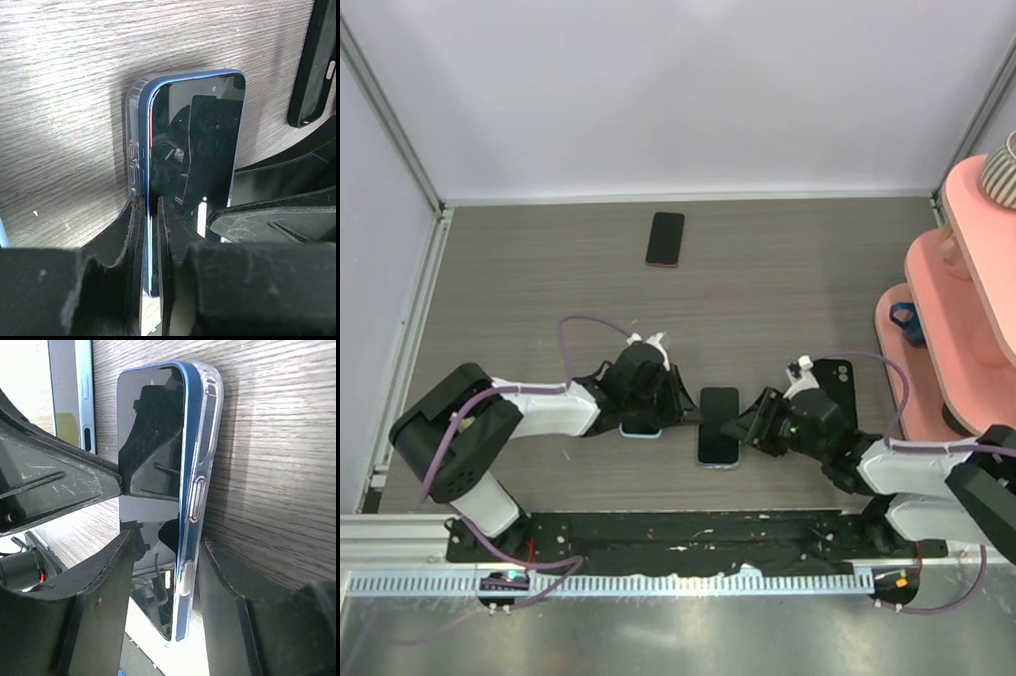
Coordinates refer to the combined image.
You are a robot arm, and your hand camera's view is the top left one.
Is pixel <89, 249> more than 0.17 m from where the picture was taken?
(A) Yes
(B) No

(B) No

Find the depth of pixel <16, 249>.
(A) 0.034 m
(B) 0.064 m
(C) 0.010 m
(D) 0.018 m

(A) 0.034 m

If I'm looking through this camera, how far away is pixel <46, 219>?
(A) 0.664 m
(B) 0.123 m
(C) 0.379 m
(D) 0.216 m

(B) 0.123 m

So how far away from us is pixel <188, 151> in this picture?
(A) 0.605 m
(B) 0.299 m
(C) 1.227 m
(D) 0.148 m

(D) 0.148 m

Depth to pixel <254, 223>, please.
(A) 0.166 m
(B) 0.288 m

(A) 0.166 m

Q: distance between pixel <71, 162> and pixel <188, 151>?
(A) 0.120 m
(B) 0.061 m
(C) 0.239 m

(B) 0.061 m

